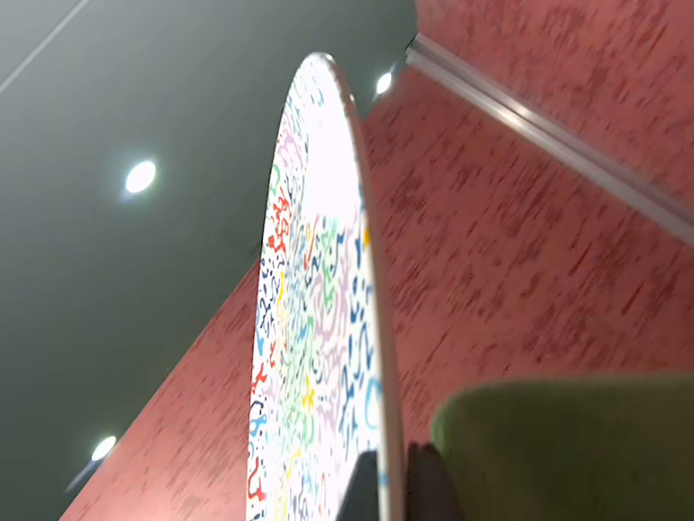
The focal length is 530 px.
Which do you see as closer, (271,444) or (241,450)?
(271,444)

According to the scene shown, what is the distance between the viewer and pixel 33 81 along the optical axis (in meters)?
1.644

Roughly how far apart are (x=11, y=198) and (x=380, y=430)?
208.9 cm

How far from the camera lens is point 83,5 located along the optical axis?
1.608 metres

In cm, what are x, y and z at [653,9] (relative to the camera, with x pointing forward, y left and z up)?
(48.8, -31.3, 23.7)

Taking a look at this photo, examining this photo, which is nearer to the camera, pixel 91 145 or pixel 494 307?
pixel 494 307

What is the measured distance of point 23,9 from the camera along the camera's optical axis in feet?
4.874

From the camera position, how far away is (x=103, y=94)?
6.128ft

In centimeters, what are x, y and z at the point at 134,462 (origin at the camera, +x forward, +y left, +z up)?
(85.3, 30.3, -26.5)

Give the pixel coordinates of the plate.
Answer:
(312, 328)

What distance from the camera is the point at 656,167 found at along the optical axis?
723mm

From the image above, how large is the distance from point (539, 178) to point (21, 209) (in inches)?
69.86

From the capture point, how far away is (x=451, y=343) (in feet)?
2.636

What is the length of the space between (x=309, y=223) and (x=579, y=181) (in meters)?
0.739

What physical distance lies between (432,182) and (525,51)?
0.244m

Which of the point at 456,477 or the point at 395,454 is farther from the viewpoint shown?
the point at 456,477

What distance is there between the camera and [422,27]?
32.99 inches

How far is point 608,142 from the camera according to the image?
748mm
